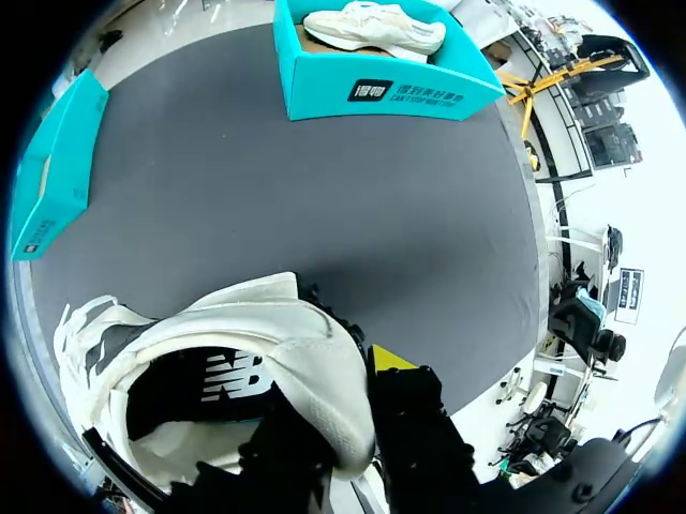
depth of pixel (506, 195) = 43.4 centimeters
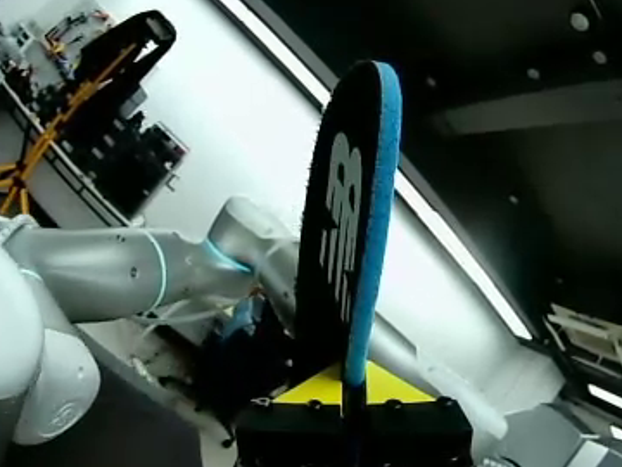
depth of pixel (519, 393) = 404.0 centimeters
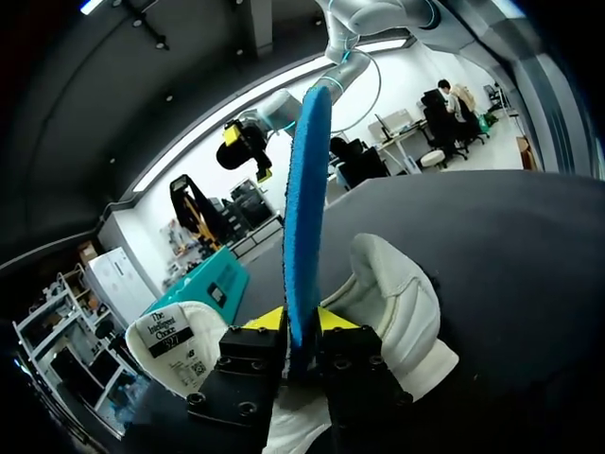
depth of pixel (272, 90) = 270.7 centimeters
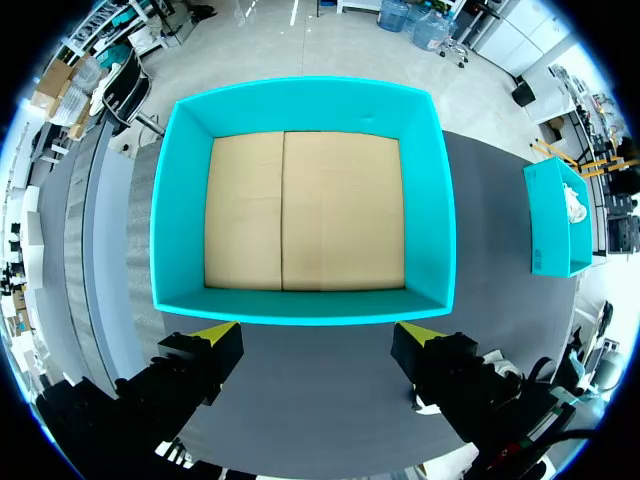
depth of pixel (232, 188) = 34.1 centimeters
